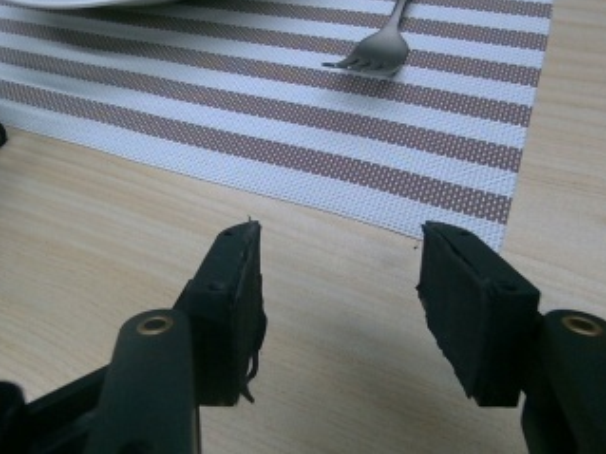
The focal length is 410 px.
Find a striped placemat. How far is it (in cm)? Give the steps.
Position in the image: (187, 86)
Edge pixels: (8, 123), (527, 123)
Size in pixels = 527 − 8 = 519 px
Actual size ≈ 23.6 cm
Distance = focal length × actual size ÷ size in pixels = 410 × 23.6 ÷ 519 = 18.6 cm
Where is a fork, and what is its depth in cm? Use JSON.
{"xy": [377, 57], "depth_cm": 18.0}
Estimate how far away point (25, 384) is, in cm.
13.4
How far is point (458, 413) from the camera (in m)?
0.113
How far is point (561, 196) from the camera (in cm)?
14.2
